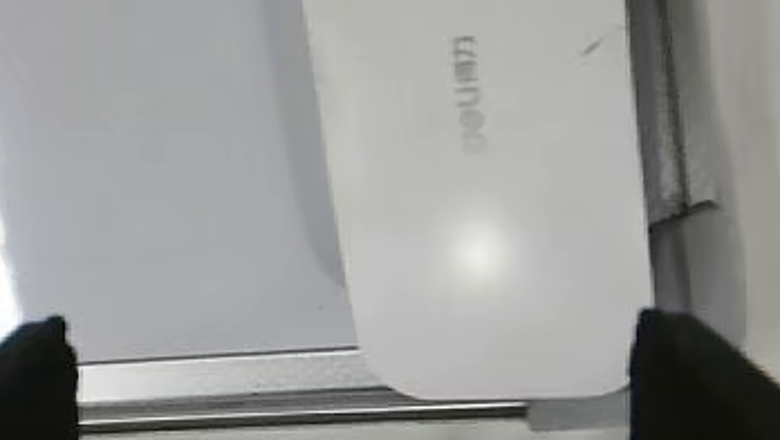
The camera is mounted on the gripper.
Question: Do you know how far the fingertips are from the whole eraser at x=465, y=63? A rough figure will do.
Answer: 0.10 meters

